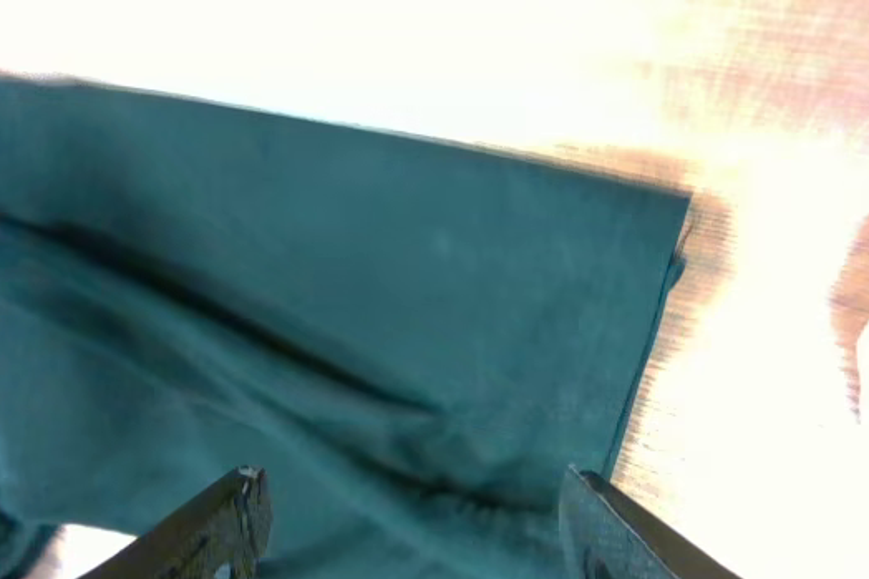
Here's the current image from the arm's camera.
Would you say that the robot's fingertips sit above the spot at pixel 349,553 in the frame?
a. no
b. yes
b.
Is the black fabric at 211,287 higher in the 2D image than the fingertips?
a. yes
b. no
a.
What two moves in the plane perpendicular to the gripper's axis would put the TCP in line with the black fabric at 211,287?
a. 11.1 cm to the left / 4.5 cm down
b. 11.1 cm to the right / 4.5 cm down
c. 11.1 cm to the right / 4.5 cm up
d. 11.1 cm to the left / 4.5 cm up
a.
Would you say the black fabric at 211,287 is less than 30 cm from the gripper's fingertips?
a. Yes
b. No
a.
